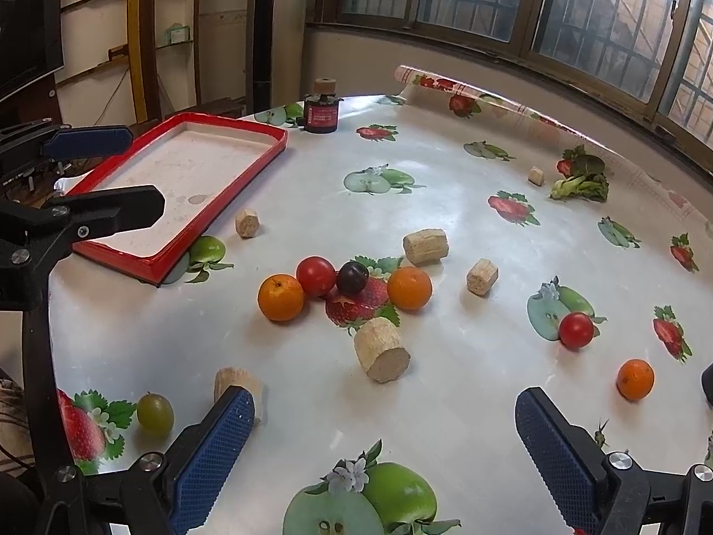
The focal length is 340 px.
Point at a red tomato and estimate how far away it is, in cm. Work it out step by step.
Position in the image: (317, 273)
Edge pixels: (306, 258), (327, 293)
Size in pixels = sqrt((327 - 306)^2 + (293 - 258)^2) = 41 px
Physical size: about 3.2 cm
Depth = focal length * physical size / size in pixels = 340 * 3.2 / 41 = 26.5 cm
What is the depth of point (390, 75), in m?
1.57
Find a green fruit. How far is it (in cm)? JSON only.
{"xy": [329, 529], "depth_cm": 16.0}
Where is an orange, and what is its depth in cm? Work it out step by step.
Position in the image: (279, 298)
Edge pixels: (259, 308), (302, 287)
Size in pixels = sqrt((302 - 259)^2 + (308 - 287)^2) = 48 px
Physical size: about 3.5 cm
Depth = focal length * physical size / size in pixels = 340 * 3.5 / 48 = 24.8 cm
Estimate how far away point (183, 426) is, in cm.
18.5
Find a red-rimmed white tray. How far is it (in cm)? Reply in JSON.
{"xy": [199, 158], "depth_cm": 40.1}
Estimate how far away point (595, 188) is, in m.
0.49
